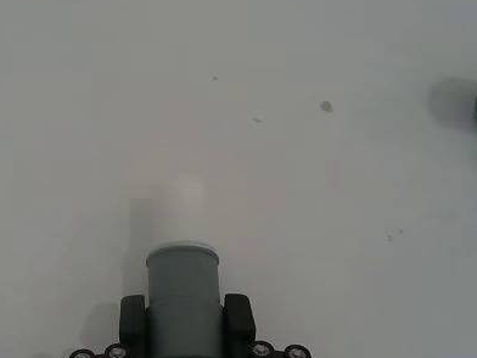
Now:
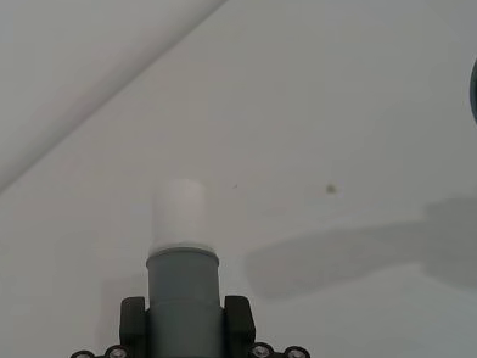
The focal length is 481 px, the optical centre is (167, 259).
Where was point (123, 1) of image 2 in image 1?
out of view
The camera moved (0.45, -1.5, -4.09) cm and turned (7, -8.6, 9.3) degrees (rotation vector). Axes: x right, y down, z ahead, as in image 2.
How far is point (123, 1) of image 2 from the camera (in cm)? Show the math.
Same point in image 1: out of view, so can't triangulate
Depth ≈ 26.9 cm
